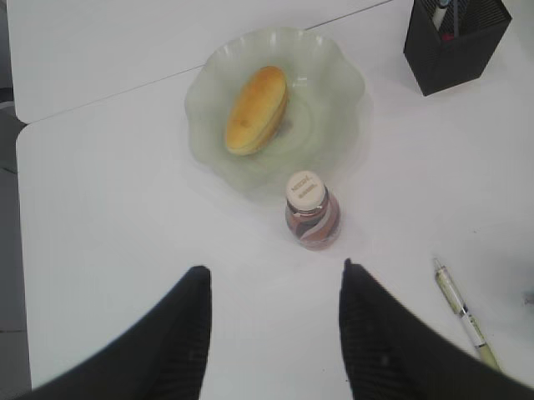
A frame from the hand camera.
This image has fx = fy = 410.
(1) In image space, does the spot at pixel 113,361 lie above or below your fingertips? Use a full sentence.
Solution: In the photo, the spot at pixel 113,361 is below the fingertips.
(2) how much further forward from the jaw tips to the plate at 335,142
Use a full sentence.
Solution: The forward distance from the fingertips along the tool axis to the plate at 335,142 is 378 mm.
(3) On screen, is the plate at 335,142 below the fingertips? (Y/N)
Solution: N.
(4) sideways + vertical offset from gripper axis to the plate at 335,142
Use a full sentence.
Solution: Move the gripper 76 mm to the right and 54 mm down.
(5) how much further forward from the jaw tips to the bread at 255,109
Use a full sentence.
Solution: The forward distance from the fingertips along the tool axis to the bread at 255,109 is 380 mm.
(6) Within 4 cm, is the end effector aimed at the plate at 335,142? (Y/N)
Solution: N
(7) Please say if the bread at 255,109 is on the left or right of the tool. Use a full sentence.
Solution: With the gripper as reference, the bread at 255,109 sits to the left.
